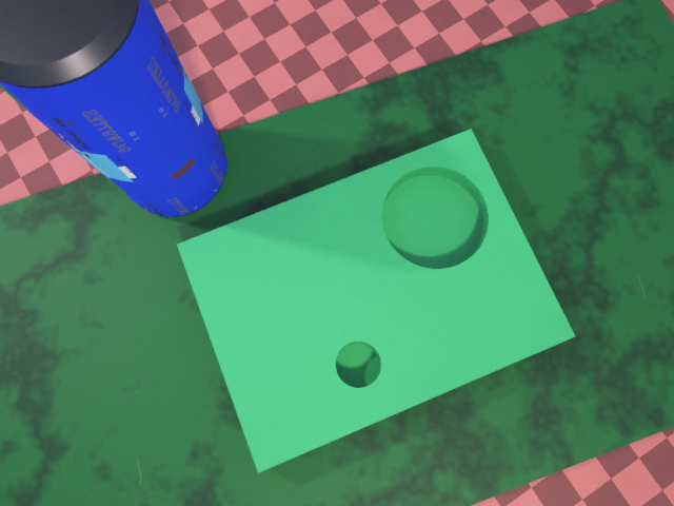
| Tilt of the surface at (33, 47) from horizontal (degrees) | 0 degrees |
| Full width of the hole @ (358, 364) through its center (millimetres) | 20 mm |
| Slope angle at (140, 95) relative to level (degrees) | 90 degrees |
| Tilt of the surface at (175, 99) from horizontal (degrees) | 90 degrees |
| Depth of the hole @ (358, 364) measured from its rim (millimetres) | 14 mm |
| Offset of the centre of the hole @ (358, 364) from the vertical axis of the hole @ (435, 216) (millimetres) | 77 mm |
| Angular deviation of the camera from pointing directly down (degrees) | 13 degrees |
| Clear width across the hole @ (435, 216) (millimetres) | 50 mm |
